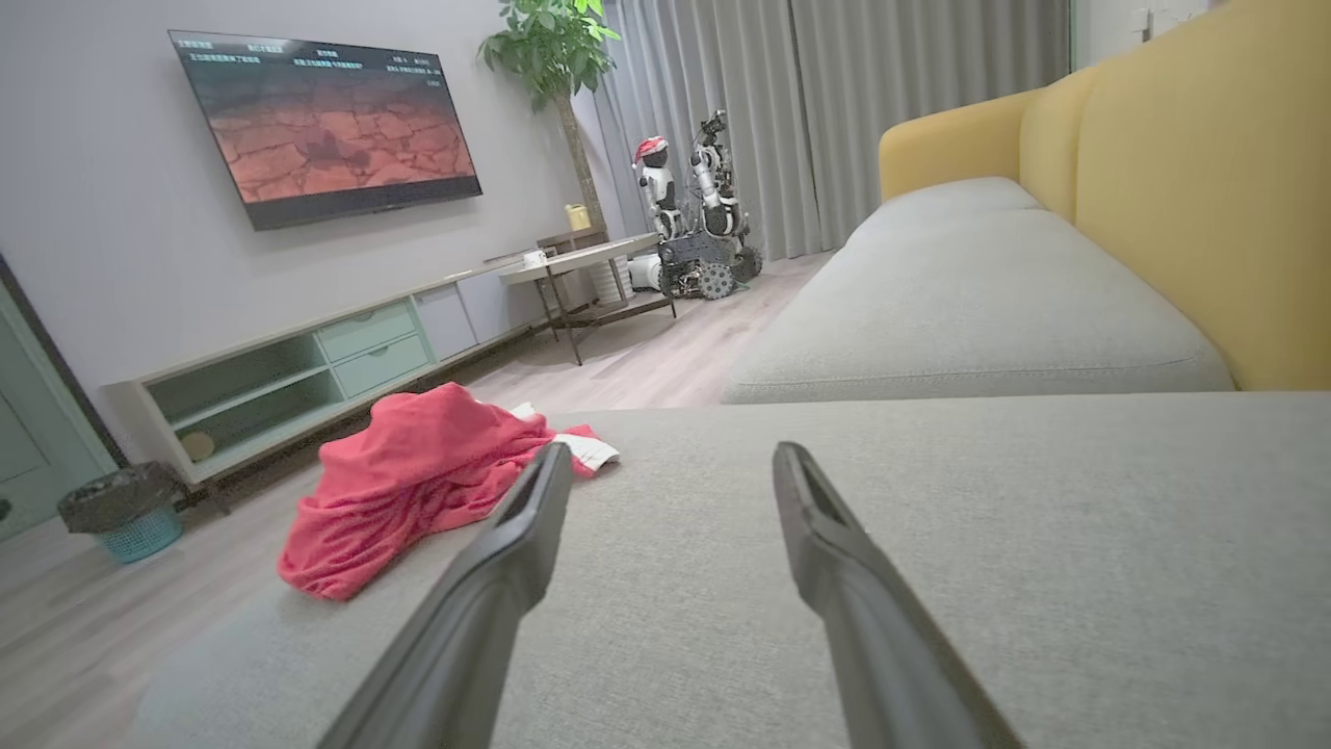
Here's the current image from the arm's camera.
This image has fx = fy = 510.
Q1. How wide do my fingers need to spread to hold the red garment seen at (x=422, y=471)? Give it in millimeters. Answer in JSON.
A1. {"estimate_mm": 103}

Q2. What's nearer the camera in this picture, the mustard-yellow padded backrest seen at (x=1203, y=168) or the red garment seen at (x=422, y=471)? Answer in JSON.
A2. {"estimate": "red garment"}

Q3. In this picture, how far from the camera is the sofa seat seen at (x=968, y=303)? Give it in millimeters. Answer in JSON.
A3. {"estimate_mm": 674}

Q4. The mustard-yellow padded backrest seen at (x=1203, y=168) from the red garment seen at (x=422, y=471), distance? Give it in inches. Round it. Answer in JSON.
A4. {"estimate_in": 36}

